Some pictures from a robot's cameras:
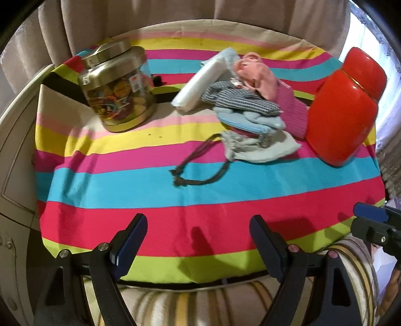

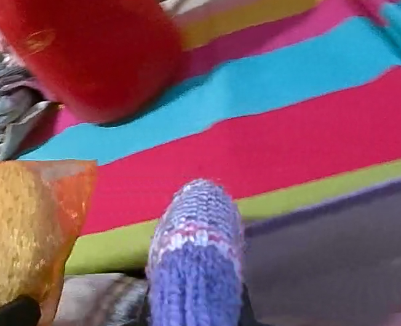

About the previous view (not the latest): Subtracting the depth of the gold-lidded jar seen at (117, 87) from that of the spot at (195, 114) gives 3.6 inches.
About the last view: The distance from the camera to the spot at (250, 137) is 9.9 inches.
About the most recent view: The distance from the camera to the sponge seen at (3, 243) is 6.4 inches.
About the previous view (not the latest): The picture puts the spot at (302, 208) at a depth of 7.5 inches.
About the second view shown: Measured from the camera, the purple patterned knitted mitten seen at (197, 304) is 3.2 inches away.
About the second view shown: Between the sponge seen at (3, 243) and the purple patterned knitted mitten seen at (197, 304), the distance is 4.9 inches.
